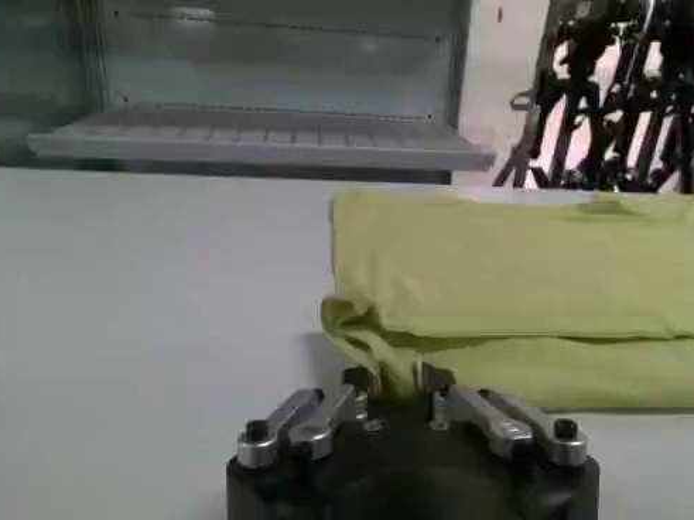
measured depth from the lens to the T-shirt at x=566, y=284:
32.4 cm.
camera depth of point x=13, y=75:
86.3 cm.
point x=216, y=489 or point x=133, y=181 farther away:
Point x=133, y=181.
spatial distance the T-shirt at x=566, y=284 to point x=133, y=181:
41.2 cm.
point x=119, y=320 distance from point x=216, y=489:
12.9 cm.
